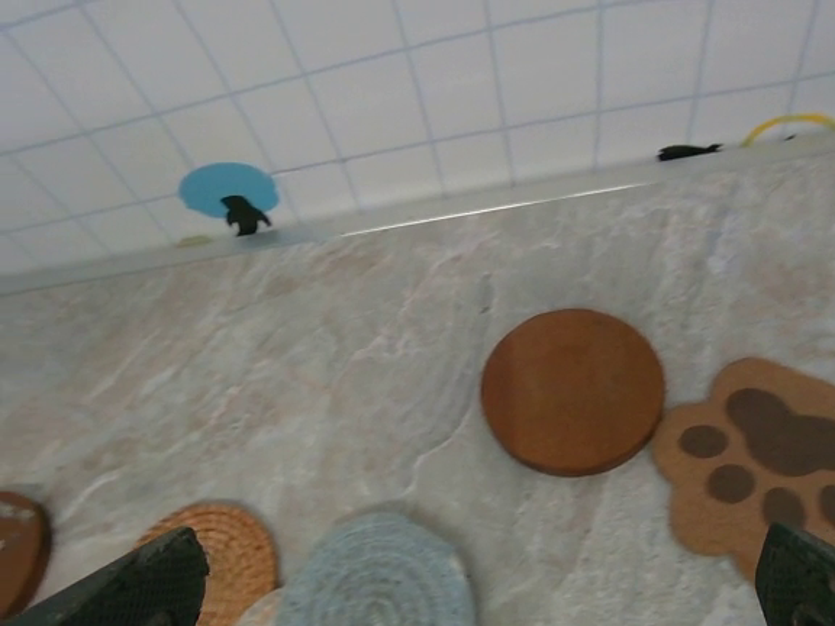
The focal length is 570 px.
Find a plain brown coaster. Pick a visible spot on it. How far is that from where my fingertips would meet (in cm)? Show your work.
Where the fingertips would meet: pixel (481, 555), depth ≈ 9.5 cm
Plain brown coaster: pixel (573, 391), depth ≈ 33.3 cm
Ahead = object depth - fingertip depth = 33.3 - 9.5 = 23.8 cm
Right of the fingertips ≈ 5.9 cm
Down from the fingertips ≈ -0.9 cm
Distance = √(ahead² + right² + down²) = √(23.8² + 5.9² + (-0.9)²) = 24.5 cm
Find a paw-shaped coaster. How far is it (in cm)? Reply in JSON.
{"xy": [776, 457], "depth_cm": 29.2}
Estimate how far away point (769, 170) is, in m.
0.413
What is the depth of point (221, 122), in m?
0.443
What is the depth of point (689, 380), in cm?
33.4
